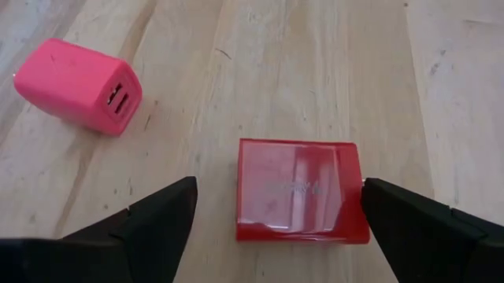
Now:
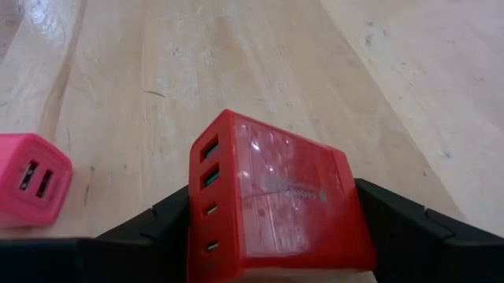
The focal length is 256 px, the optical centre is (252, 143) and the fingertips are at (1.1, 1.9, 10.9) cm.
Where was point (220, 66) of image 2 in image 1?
[287, 46]
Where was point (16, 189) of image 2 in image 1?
[105, 103]
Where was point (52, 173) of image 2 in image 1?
[128, 96]
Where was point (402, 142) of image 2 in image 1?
[420, 175]
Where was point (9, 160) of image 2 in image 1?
[107, 80]
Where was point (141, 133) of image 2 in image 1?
[202, 85]
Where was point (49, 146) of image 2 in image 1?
[133, 75]
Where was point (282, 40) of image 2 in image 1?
[352, 40]
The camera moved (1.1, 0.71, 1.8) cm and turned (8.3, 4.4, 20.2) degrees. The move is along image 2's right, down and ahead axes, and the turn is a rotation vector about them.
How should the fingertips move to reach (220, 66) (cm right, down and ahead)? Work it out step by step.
In image 1: (287, 46)
Lens distortion: small
Corrected for the turn = (287, 46) rotated by (-8.3, -4.4, -20.2) degrees = (239, 84)
Shift in x = 239 - 220 = 19 px
Pixels from centre = 239 - 252 = -13 px
Depth = (focal length * move right - pixels from centre * move ahead) / shift = (256 * 1.1 - (-13) * 1.8) / 19 = (281.6 - (-23.4)) / 19 = 305 / 19 = 16.1 cm
Right of the camera = (x - centre x) * depth / focal length = (220 - 252) * 16.1 / 256 = -2.0 cm
Down from the camera = (y - centre y) * depth / focal length = (66 - 143) * 16.1 / 256 = -4.8 cm
From the fingertips = (right, down, depth) - fingertips = (-2.0, -4.8, 16.1) - (1.1, 1.9, 10.9) = (-3.1, -6.7, 5.2) cm
If I closed now, would that point be between the fingertips? no
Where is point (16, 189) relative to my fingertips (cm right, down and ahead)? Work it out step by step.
In image 1: (105, 103)
Lens distortion: small
Corrected for the turn = (105, 103) rotated by (-8.3, -4.4, -20.2) degrees = (79, 198)
Shift in x = 79 - 16 = 63 px
Pixels from centre = 79 - 252 = -173 px
Depth = (focal length * move right - pixels from centre * move ahead) / shift = (256 * 1.1 - (-173) * 1.8) / 63 = (281.6 - (-311.4)) / 63 = 593 / 63 = 9.4 cm
Right of the camera = (x - centre x) * depth / focal length = (16 - 252) * 9.4 / 256 = -8.7 cm
Down from the camera = (y - centre y) * depth / focal length = (189 - 143) * 9.4 / 256 = 1.7 cm
From the fingertips = (right, down, depth) - fingertips = (-8.7, 1.7, 9.4) - (1.1, 1.9, 10.9) = (-9.8, -0.2, -1.5) cm
If I closed now, would that point be between the fingertips? no
